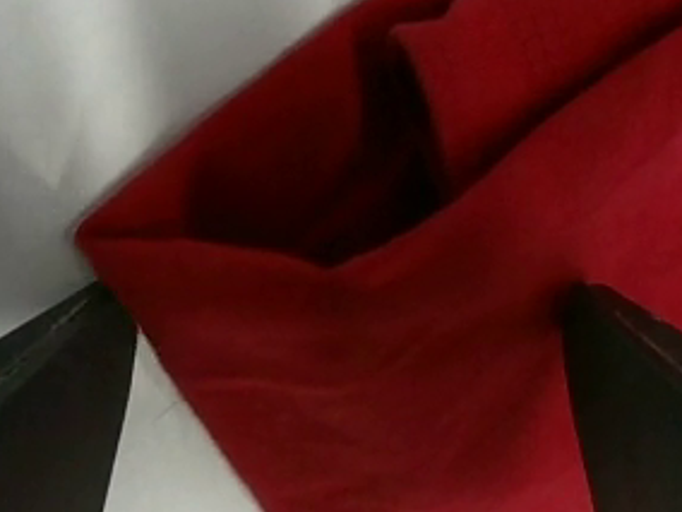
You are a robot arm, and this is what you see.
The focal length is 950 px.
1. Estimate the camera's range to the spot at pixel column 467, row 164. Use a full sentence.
Measured from the camera, the spot at pixel column 467, row 164 is 13.7 centimetres away.
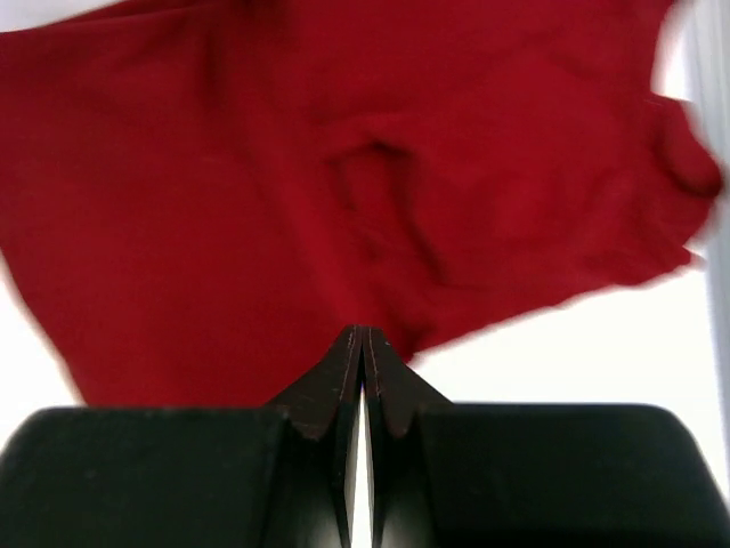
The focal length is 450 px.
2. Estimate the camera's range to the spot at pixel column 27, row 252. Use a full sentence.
Measured from the camera, the spot at pixel column 27, row 252 is 22.7 centimetres away.
